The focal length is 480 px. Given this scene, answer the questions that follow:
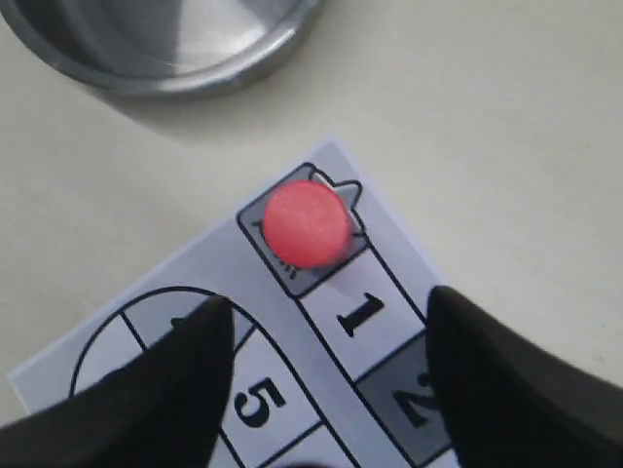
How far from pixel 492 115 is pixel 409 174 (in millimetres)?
49

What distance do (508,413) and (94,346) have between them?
0.725 ft

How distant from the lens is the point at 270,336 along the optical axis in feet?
0.79

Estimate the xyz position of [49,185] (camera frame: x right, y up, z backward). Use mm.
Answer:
(-142, 16, -263)

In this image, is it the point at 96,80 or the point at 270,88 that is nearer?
the point at 96,80

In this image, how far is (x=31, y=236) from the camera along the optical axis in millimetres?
262

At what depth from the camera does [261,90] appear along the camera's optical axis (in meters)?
0.25

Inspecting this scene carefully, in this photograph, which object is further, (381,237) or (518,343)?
(381,237)

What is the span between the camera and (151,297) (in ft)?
0.82

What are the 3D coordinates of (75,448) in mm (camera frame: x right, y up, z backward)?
(-29, -29, -61)

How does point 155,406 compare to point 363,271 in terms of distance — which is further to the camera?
point 363,271

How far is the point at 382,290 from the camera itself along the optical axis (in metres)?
0.24

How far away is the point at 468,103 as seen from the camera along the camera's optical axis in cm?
24.0

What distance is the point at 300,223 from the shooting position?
187 mm

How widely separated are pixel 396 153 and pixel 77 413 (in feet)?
0.65

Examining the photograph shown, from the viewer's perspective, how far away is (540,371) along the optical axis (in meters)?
0.08

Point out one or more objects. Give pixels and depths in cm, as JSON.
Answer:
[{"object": "paper board", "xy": [291, 331], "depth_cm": 24.0}, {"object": "steel bowl", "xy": [146, 49], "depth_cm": 26.2}]

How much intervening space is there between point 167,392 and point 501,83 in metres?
0.21
